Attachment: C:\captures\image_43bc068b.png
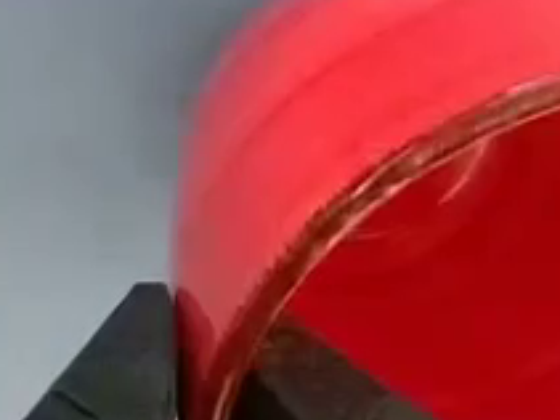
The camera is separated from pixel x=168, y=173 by 7.7 inches.
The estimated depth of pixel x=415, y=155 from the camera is 3.1 inches.
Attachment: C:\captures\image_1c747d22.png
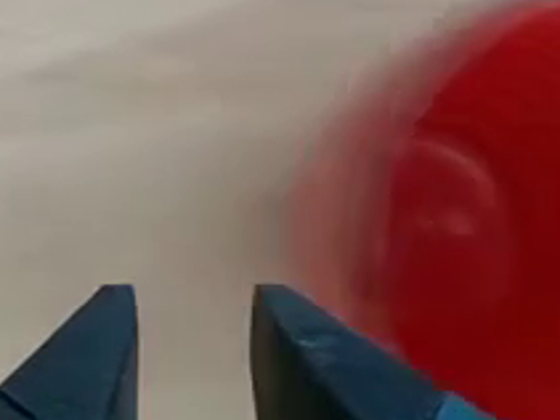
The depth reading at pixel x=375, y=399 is 3.0 inches.
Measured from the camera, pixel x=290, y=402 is 3.4 inches away.
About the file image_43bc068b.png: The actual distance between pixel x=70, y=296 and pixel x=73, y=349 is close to 0.6 inches.
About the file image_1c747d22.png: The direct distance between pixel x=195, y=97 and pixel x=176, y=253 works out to 1.7 inches.
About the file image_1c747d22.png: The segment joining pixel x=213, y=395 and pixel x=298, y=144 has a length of 2.9 inches.
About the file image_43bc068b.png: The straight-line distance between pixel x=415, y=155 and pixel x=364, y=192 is 0.2 inches.
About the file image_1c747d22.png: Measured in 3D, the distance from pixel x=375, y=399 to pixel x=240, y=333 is 6.6 inches.
